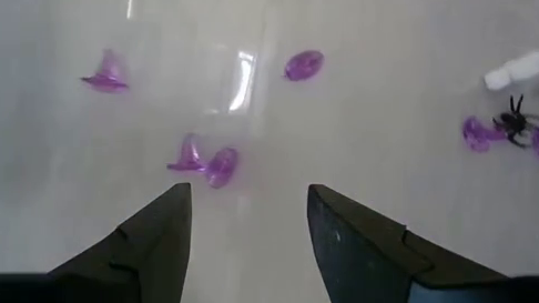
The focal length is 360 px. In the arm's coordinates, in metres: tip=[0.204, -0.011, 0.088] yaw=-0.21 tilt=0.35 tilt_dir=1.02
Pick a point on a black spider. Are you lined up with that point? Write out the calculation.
Black spider: pixel (515, 119)
Where the gripper would land: (216, 167)
Error right in the picture ≈ 0.191 m
Error up in the picture ≈ 0.028 m
Picture right, in the arm's axes = (cos(yaw), sin(yaw)) = (cos(-0.21), sin(-0.21)) = (0.978, -0.208)
Picture up, in the arm's axes = (-sin(yaw), cos(yaw)) = (0.208, 0.978)
Move = error right × picture right + error up × picture up = 0.191 × (0.978, -0.208) + 0.028 × (0.208, 0.978) = (0.193, -0.012) m
Target = tip + move = (0.204, -0.011) + (0.193, -0.012) = (0.397, -0.023) m
Length of the move = √(0.193² + (-0.012)²) = 0.193 m
Lined up (within 0.02 m)? 0.193 ≥ 0.02, so no
